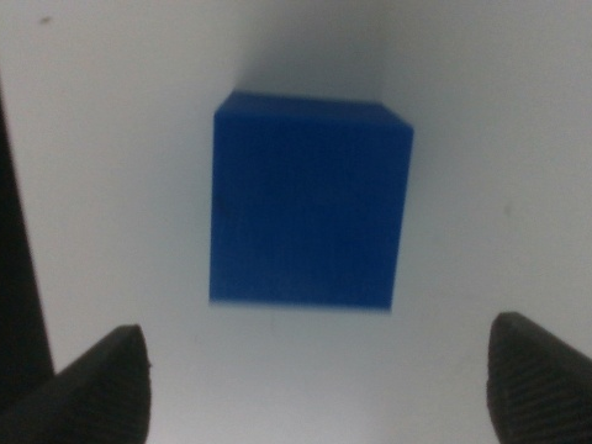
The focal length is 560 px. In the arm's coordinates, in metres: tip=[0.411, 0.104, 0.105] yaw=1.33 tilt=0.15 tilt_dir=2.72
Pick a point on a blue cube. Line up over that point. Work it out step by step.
Blue cube: at (311, 154)
Going straight down, the gripper lands at: (321, 308)
Gap right in the image ≈ -0.001 m
Gap up in the image ≈ 0.041 m
Image right, in the arm's axes = (cos(yaw), sin(yaw)) = (cos(1.33), sin(1.33)) = (0.238, 0.971)
Image up, in the arm's axes = (-sin(yaw), cos(yaw)) = (-0.971, 0.238)
Move = gap right × image right + gap up × image up = -0.001 × (0.238, 0.971) + 0.041 × (-0.971, 0.238) = (-0.040, 0.009) m
Goal = tip + move = (0.411, 0.104) + (-0.040, 0.009) = (0.371, 0.113) m
Length of the move = √((-0.040)² + 0.009²) = 0.041 m
Lined up before the move (within 0.02 m)? 0.041 ≥ 0.02, so no
